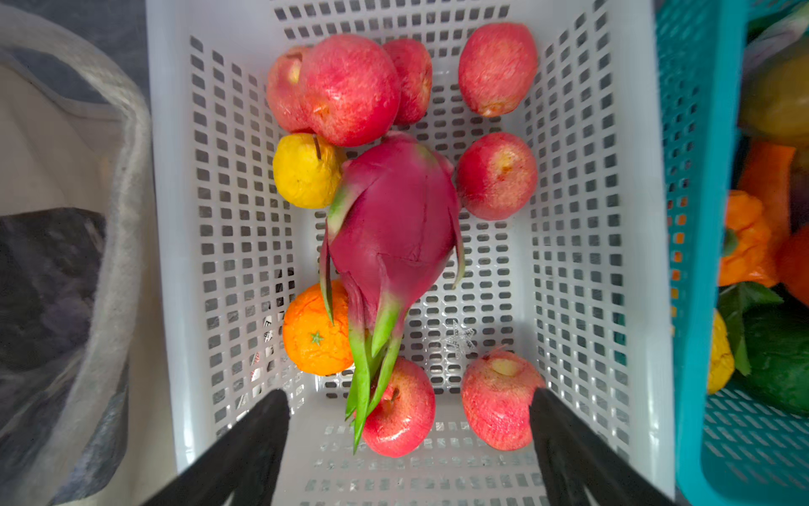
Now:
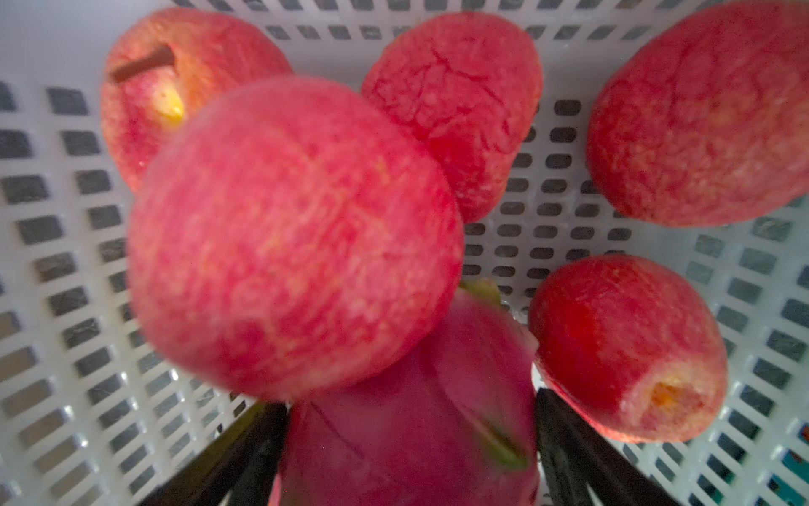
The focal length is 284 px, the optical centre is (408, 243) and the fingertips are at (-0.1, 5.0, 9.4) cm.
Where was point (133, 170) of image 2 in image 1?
[280, 96]
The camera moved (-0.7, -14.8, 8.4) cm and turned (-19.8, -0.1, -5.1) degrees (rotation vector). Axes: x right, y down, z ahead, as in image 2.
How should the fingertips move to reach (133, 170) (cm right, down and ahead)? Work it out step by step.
Same point in image 1: (280, 96)
Lens distortion: small, but non-square pixels can throw off triangulation
Estimated depth ~ 7.9 cm
Right of the camera = (x - centre x) * depth / focal length = (133 - 408) * 7.9 / 284 = -7.6 cm
Down from the camera = (y - centre y) * depth / focal length = (170 - 243) * 7.9 / 284 = -2.0 cm
From the fingertips = (right, down, depth) - fingertips = (-7.6, -2.0, 7.9) - (-0.1, 5.0, 9.4) = (-7.5, -7.0, -1.5) cm
Would closing now pinch that exact spot? no
